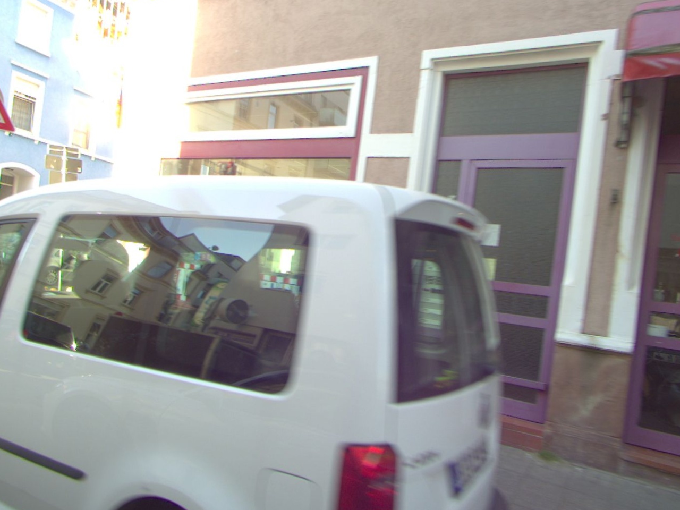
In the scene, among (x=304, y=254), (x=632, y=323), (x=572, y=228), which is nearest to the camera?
(x=304, y=254)

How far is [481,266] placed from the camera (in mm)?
2207

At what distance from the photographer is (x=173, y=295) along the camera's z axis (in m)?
2.03

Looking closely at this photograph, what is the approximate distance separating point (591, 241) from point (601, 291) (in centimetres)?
44

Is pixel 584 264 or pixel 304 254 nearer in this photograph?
pixel 304 254

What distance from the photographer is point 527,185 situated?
17.5 ft

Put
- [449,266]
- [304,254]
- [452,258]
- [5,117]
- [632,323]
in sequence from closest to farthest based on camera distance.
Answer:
[304,254] < [449,266] < [452,258] < [632,323] < [5,117]

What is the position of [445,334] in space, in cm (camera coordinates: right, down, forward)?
(38, 28, 190)

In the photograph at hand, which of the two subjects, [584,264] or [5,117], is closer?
[584,264]

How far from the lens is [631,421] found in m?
4.78

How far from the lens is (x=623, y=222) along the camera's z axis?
15.5 ft

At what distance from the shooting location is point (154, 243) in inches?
76.8

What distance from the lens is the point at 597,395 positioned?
15.3 feet

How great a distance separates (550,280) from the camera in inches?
203

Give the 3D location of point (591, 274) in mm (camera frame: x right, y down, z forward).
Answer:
(2239, 177, 4818)

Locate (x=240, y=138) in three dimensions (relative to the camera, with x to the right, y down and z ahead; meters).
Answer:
(-1.31, -1.46, 6.88)

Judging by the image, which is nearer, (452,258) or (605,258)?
(452,258)

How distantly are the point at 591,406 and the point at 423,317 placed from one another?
384 cm

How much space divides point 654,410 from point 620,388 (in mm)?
2516

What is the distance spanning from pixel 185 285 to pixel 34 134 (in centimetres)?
2231

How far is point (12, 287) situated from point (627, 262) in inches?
183

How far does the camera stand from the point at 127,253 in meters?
1.98

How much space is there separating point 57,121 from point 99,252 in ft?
73.2
